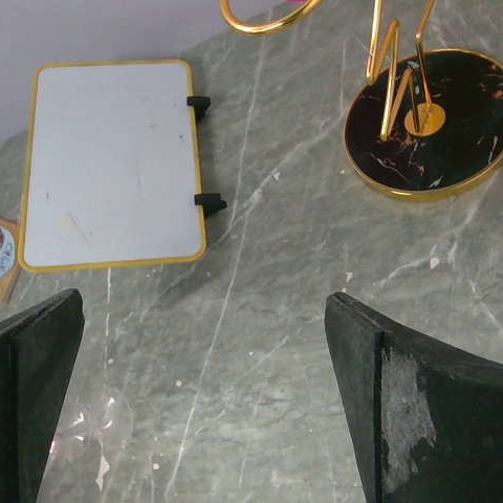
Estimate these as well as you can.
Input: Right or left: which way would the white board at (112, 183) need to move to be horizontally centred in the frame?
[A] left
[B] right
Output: [B] right
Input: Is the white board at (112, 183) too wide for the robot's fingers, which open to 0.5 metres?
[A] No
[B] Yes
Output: [A] No
